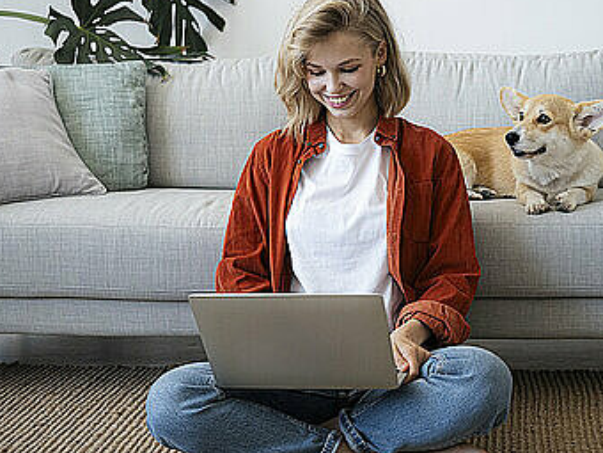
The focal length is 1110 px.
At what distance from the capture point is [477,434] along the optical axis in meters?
1.88

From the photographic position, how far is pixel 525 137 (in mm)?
2444

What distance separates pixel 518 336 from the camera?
7.98 feet

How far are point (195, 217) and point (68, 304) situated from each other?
0.35 m

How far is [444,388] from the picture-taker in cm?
183

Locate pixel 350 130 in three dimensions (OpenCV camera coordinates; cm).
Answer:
(9, -18, 206)

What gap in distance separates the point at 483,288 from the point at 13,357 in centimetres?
124

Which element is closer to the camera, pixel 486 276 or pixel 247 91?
pixel 486 276

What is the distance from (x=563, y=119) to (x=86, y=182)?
1.16m

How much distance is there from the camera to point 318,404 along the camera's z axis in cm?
196

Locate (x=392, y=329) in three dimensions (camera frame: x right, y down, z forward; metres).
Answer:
(0.17, 0.19, 2.00)

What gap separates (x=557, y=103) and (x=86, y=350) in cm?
136

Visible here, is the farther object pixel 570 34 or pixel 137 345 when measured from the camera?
pixel 570 34

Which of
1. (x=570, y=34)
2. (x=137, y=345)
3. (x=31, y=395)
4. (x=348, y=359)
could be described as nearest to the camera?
(x=348, y=359)

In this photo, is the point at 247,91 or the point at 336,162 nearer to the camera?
the point at 336,162

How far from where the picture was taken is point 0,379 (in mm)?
2656

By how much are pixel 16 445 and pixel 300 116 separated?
2.81 ft

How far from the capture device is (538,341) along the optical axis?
2.92 m

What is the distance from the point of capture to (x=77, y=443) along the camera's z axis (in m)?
2.21

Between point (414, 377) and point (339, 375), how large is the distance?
0.17 m

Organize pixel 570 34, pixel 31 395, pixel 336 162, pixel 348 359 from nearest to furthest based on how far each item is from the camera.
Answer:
pixel 348 359
pixel 336 162
pixel 31 395
pixel 570 34

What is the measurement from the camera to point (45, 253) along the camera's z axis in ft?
8.16

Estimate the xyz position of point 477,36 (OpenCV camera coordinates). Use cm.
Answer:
(60, -64, 374)
